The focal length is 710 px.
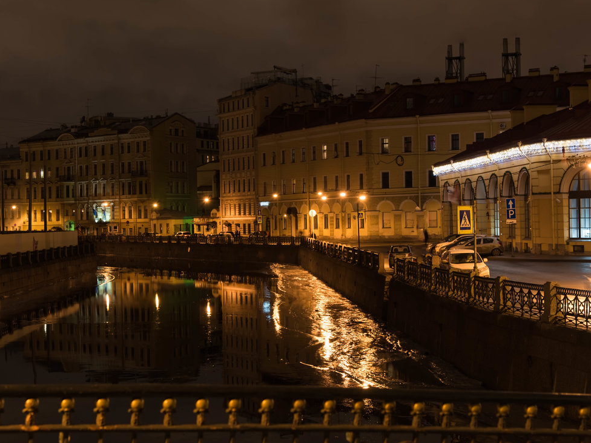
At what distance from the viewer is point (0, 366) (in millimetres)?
22112

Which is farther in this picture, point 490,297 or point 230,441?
point 490,297

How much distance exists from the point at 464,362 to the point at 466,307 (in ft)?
4.92

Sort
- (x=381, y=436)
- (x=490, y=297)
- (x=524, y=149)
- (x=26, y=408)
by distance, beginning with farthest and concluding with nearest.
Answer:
(x=524, y=149) > (x=490, y=297) > (x=381, y=436) > (x=26, y=408)

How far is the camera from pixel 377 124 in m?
68.1

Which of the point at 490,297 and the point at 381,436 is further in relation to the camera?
the point at 490,297

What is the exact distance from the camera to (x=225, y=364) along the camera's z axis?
74.7 ft

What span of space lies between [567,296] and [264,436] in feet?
37.6

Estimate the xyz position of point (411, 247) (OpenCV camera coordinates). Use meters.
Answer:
(8.98, 2.04, 54.52)

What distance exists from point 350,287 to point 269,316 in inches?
238

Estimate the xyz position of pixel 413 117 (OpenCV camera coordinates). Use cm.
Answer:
(1116, -979, 6644)

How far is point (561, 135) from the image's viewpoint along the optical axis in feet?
111

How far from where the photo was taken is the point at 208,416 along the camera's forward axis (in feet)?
50.5

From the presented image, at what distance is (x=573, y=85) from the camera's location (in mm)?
43704

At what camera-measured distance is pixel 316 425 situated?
5.28 metres

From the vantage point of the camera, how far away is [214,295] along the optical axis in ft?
144

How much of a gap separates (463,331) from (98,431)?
15.7 metres

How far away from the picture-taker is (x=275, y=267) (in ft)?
199

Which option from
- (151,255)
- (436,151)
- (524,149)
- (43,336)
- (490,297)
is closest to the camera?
(490,297)

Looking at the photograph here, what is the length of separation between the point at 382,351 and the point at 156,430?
19.0 m

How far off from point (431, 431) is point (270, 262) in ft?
197

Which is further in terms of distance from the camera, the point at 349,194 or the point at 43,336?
the point at 349,194

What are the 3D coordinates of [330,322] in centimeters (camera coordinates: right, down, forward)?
(154, 438, 3069)
